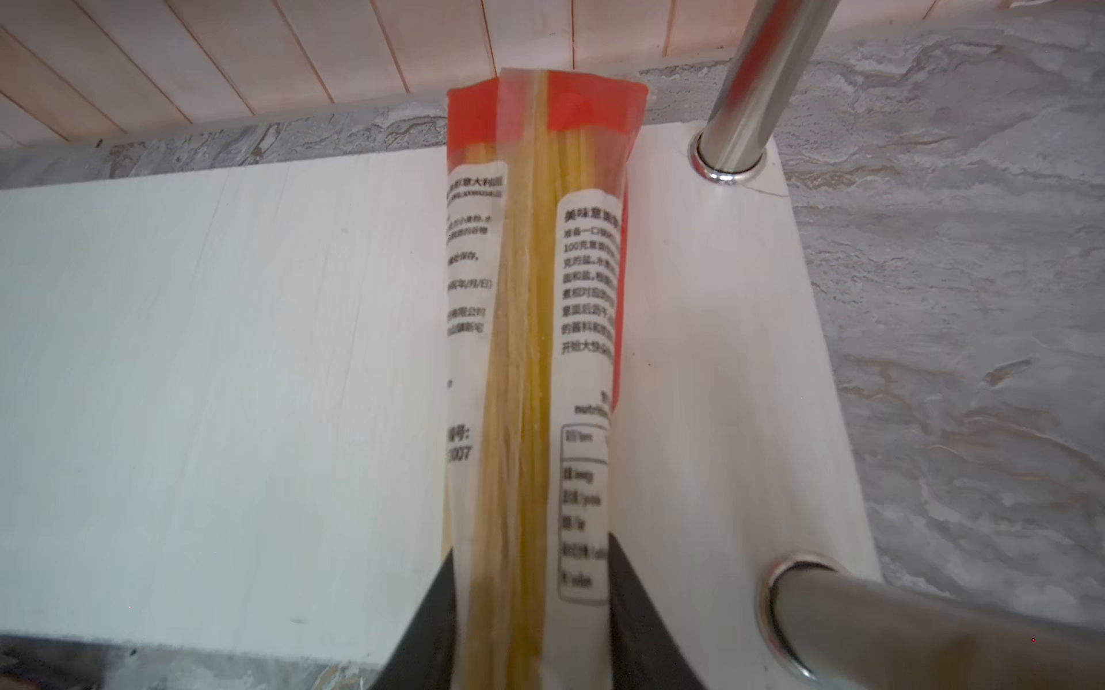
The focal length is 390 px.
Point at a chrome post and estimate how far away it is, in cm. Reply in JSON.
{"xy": [740, 90], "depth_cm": 13.4}
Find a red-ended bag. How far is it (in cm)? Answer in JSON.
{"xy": [533, 300], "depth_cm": 10.0}
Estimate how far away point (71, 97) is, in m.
0.33
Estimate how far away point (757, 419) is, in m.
0.13
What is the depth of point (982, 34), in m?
0.25
